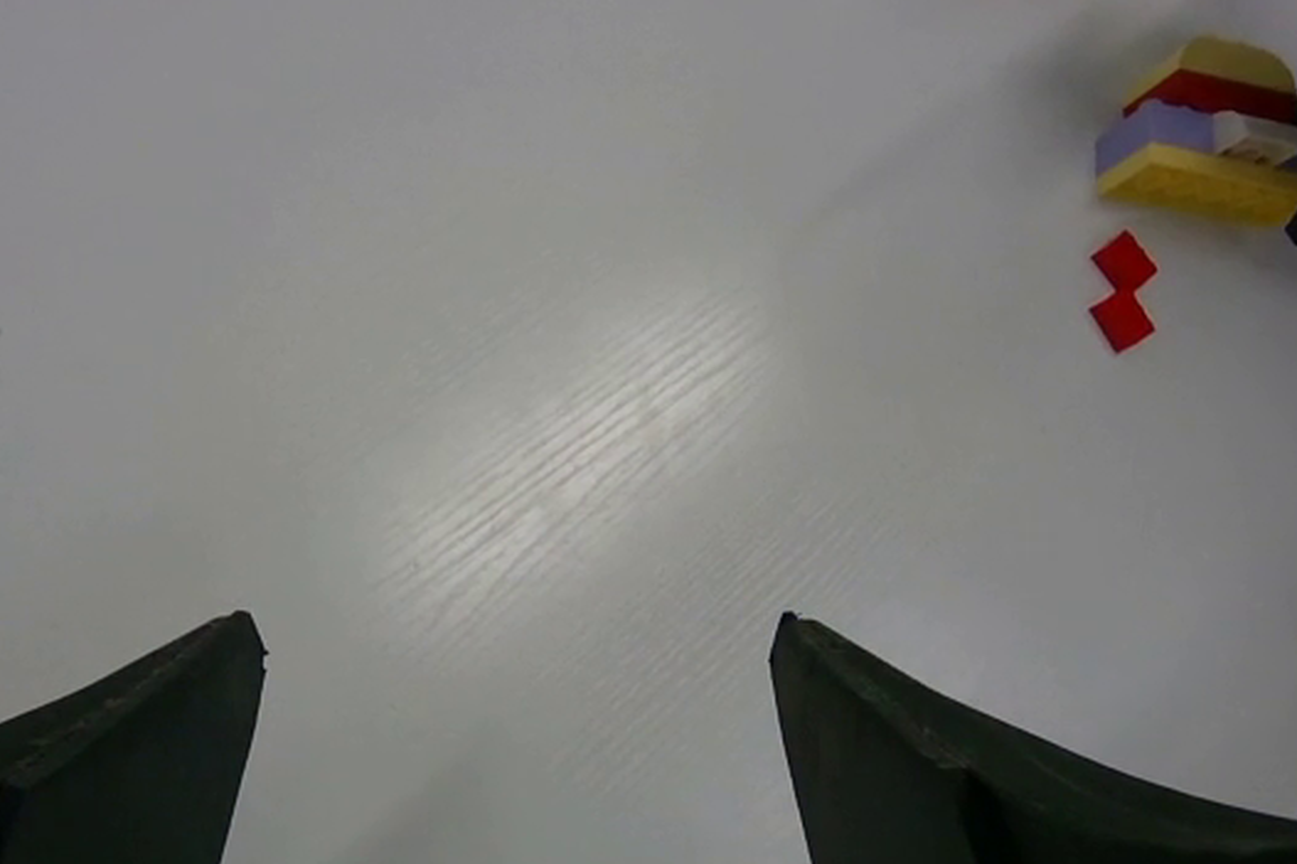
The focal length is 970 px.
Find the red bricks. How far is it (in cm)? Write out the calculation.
Location: (1123, 281)
Endpoints: (1119, 353), (1124, 232)
Size in pixels = √((1124 - 1119)² + (353 - 232)²) = 121 px
Real size ≈ 5.5 cm
Distance = focal length · real size / size in pixels = 970 · 5.5 / 121 = 44.1 cm
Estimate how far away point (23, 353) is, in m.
0.325
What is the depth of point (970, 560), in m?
0.391
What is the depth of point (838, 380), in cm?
39.0
